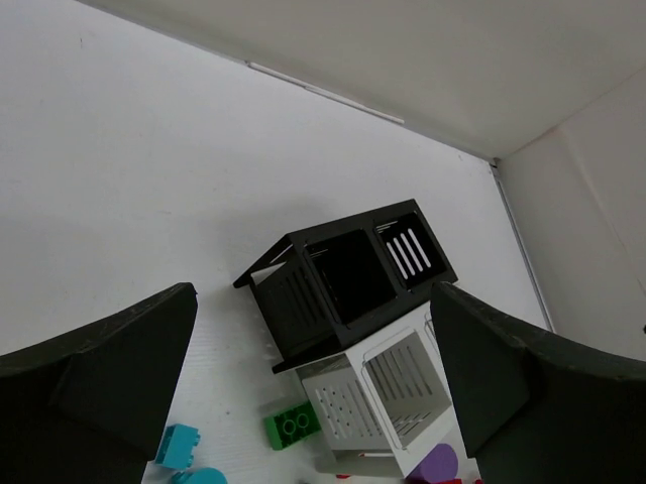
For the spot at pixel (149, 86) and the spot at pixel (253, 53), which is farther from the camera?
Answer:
spot at pixel (253, 53)
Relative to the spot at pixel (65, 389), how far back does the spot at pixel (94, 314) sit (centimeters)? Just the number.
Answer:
27.2
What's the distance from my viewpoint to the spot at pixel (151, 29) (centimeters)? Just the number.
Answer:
53.4
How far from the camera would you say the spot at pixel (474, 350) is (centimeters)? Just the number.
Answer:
10.6
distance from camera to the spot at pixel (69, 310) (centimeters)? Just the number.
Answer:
34.0
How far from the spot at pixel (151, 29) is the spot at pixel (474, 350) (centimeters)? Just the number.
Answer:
60.6
